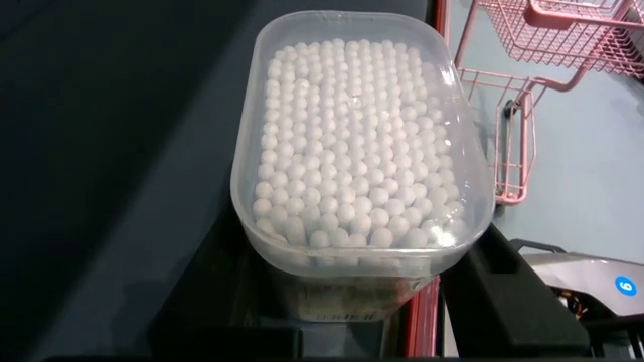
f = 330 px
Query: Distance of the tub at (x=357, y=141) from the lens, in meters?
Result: 0.096 meters.
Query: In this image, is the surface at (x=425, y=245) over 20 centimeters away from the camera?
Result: no
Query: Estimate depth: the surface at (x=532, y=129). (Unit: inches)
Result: Its depth is about 52.3 inches.
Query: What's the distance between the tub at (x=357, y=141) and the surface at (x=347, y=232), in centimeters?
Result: My estimate is 2.8 centimeters.
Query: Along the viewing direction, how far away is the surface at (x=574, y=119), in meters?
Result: Roughly 1.446 meters.
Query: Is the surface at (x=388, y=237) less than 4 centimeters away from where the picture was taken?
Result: no
